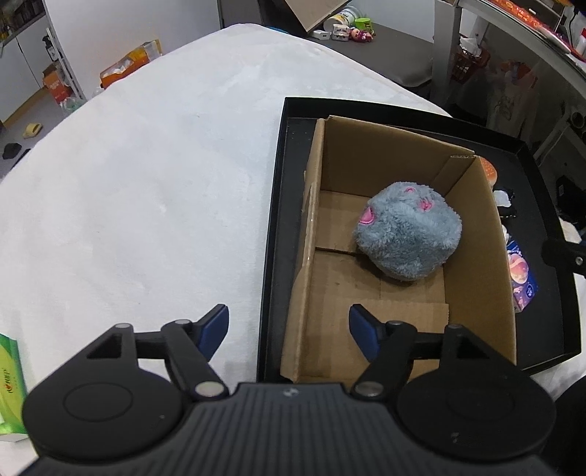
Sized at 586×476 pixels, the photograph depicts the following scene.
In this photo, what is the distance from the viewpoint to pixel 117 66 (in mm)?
842

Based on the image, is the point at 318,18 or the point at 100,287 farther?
the point at 318,18

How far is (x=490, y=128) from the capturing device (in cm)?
53.2

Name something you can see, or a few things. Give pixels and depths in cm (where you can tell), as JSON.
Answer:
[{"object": "yellow slipper", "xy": [32, 129]}, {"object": "big white cloth", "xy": [154, 175], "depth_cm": 30.2}, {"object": "orange box", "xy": [130, 67], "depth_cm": 87.4}, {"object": "floor", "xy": [26, 109]}]

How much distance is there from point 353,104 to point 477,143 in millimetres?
215

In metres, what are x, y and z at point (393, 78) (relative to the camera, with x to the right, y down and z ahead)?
(0.210, -0.334, 0.446)

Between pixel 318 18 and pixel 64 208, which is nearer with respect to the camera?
pixel 64 208

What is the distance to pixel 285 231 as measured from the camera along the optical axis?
26.5cm

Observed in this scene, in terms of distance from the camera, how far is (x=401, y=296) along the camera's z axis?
23.3 cm

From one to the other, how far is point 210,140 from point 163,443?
0.35m

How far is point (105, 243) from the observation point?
26.0cm

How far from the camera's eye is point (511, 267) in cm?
22.9

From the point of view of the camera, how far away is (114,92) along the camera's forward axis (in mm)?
409

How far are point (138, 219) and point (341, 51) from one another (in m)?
0.57

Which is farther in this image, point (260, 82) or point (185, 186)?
point (260, 82)

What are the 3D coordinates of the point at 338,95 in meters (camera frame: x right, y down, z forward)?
(0.076, -0.230, 0.373)

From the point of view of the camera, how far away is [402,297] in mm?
233

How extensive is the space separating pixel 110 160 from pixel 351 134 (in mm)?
332
